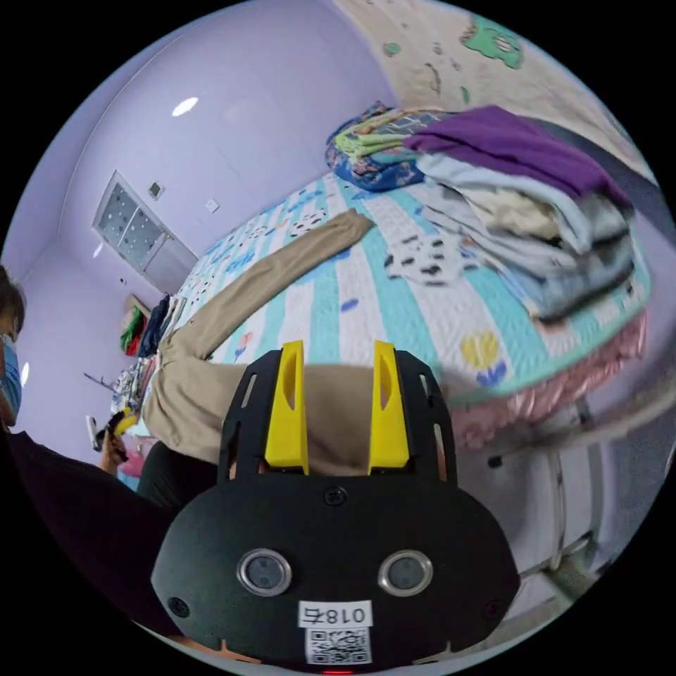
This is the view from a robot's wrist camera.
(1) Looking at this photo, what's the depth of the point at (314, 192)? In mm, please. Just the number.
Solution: 1005
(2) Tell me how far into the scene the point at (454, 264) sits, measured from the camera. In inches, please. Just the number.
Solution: 12.1
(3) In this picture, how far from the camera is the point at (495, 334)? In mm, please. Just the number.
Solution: 213
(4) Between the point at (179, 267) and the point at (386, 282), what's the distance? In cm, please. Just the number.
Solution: 238.2
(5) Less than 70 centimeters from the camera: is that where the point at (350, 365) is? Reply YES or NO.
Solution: YES
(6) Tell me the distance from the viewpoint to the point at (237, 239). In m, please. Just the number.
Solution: 1.191
